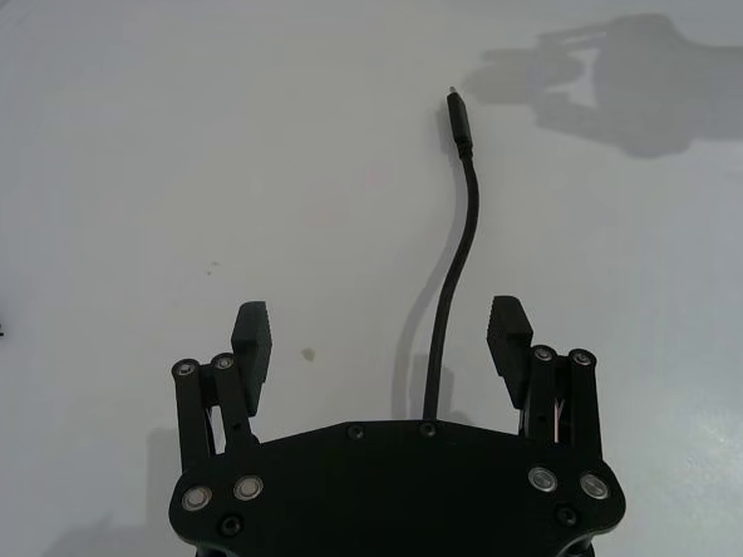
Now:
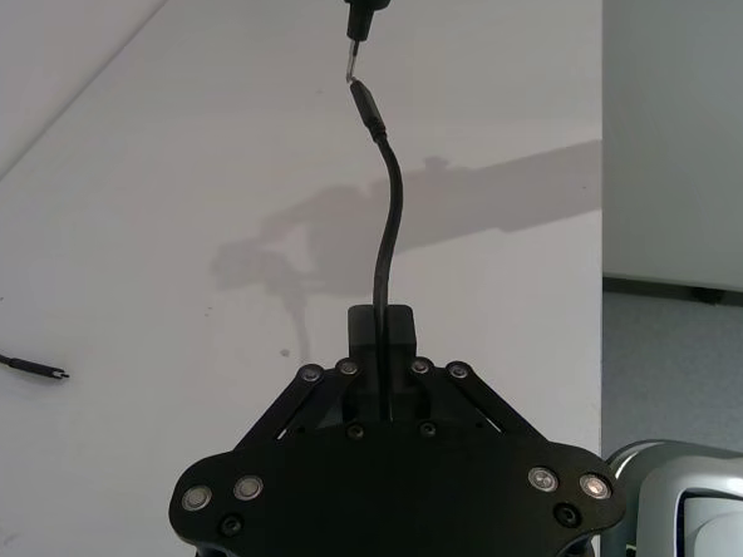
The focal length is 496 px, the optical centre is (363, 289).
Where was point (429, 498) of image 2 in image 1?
on the gripper
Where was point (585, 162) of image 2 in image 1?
out of view
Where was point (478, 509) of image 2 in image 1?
on the gripper
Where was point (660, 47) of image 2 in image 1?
out of view
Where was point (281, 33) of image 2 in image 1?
out of view
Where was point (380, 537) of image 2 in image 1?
on the gripper
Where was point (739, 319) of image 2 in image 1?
out of view
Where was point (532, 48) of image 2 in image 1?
out of view
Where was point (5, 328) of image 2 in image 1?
out of view
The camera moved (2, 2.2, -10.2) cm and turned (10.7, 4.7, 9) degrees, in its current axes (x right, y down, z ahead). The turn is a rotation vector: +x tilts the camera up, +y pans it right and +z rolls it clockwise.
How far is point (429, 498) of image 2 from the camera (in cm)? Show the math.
Same point in image 1: it moves with the camera, so can't triangulate
Depth by eye: about 9.3 cm
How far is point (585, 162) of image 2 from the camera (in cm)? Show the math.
Same point in image 1: out of view, so can't triangulate
Depth by eye: about 35.1 cm
